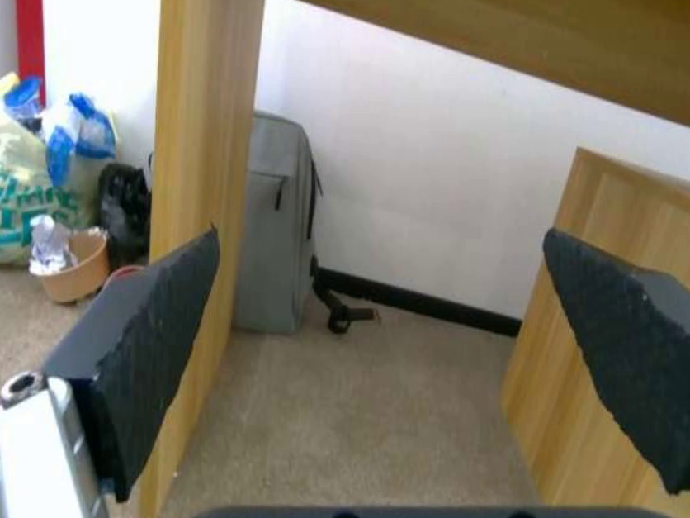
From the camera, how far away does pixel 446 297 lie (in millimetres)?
1191

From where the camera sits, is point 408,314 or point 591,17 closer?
point 591,17

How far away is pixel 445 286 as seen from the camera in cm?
118.1

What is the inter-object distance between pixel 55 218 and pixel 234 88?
58.0 cm

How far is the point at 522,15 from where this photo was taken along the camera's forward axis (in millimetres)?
663

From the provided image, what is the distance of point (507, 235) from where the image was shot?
45.13 inches

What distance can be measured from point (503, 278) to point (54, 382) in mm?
1226

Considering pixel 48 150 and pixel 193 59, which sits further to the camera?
pixel 48 150

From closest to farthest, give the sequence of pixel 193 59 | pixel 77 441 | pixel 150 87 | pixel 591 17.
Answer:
1. pixel 77 441
2. pixel 193 59
3. pixel 591 17
4. pixel 150 87

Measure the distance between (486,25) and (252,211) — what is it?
55.5 cm

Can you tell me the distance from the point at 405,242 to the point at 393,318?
0.168 metres

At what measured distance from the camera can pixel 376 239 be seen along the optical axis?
1140 mm

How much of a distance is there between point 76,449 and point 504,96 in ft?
3.732

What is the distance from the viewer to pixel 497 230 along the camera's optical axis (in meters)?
1.141

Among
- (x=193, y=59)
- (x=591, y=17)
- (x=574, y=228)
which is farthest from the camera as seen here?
(x=574, y=228)

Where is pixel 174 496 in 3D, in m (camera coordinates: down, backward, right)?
(0.266, -0.604, -0.254)

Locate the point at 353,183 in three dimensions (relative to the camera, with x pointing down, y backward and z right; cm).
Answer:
(-15.6, -109.7, 2.4)

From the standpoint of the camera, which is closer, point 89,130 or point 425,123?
point 89,130

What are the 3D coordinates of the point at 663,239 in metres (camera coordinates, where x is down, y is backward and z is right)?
(-0.022, -0.580, 0.473)

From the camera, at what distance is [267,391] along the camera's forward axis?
0.816 metres

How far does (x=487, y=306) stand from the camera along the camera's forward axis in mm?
1200

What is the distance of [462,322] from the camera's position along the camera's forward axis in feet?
3.982

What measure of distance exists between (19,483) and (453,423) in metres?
0.900
